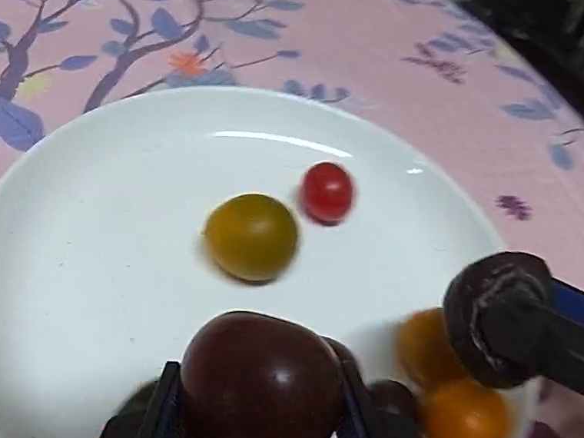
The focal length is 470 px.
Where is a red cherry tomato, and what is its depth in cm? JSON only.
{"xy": [327, 193], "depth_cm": 23.5}
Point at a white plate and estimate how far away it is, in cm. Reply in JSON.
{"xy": [81, 247], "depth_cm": 20.7}
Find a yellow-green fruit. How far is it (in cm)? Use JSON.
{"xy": [252, 235], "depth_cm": 19.5}
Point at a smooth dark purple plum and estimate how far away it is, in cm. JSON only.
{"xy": [262, 393], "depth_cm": 9.4}
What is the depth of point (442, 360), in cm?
17.2
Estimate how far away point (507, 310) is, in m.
0.123
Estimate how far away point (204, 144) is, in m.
0.259
